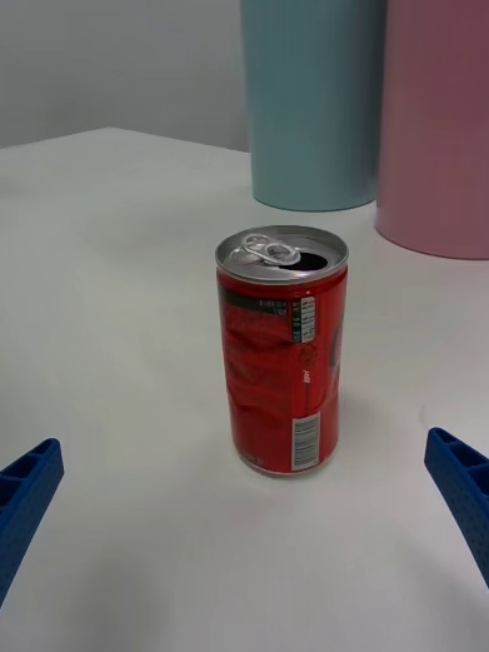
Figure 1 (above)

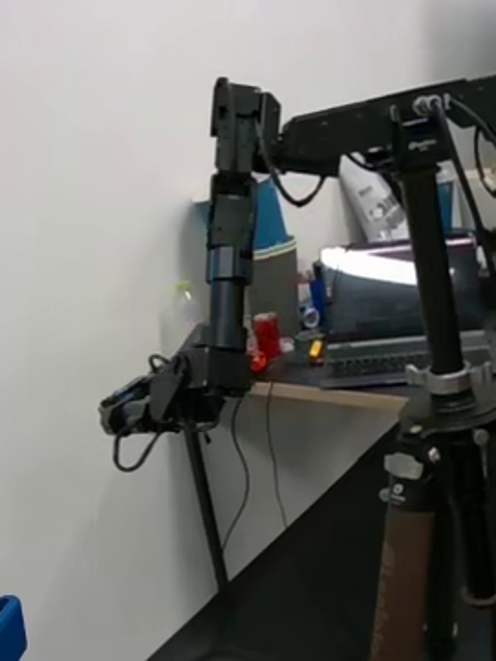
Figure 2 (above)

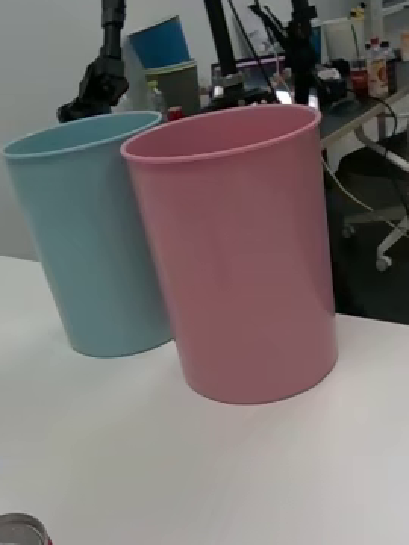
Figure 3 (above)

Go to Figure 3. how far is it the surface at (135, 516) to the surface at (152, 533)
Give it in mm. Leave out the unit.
21
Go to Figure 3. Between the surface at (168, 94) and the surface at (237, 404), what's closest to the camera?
surface at (237, 404)
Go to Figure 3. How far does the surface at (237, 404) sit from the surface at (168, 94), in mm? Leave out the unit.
1787
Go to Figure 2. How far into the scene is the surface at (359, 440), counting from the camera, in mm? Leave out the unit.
2509
